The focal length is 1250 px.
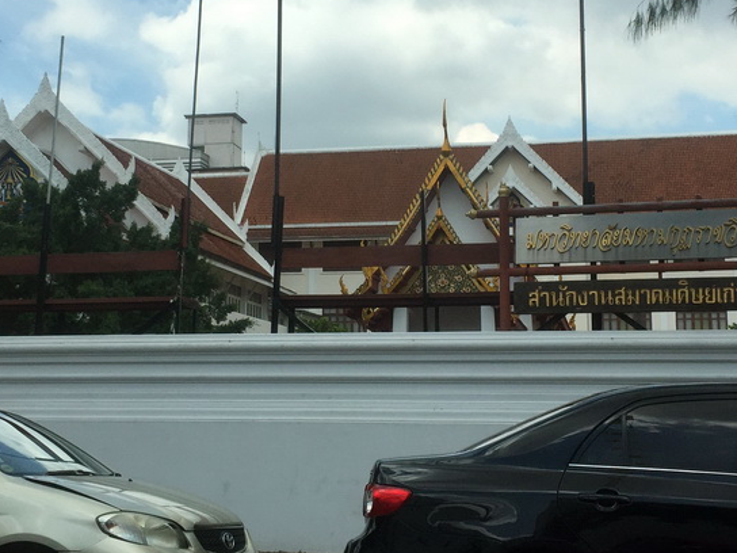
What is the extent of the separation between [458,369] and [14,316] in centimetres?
767

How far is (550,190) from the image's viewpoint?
1396 inches

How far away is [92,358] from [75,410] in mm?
484

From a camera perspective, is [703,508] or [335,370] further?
[335,370]

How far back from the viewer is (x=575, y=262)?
1056cm

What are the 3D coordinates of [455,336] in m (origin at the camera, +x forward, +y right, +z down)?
(9.98, 0.70, 0.48)

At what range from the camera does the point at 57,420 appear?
10.9 metres

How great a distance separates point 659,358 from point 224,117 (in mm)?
46034

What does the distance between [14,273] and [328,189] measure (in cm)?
2971

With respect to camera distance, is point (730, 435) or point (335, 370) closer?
point (730, 435)

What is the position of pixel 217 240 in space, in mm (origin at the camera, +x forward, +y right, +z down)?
(27374, -3326, -792)

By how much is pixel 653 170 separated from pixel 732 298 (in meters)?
26.9

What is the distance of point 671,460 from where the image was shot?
5740 mm

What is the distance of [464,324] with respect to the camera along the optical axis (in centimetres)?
1754

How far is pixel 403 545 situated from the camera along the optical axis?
19.0 feet

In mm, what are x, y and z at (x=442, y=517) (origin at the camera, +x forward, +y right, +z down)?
(5768, 339, 1106)

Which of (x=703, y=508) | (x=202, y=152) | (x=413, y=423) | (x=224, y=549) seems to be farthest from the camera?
(x=202, y=152)

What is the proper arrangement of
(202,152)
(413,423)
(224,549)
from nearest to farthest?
1. (224,549)
2. (413,423)
3. (202,152)

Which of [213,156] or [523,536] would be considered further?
[213,156]

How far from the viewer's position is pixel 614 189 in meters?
35.9

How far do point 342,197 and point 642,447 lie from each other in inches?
1381

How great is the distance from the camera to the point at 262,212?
4062cm

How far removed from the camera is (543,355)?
32.2 ft
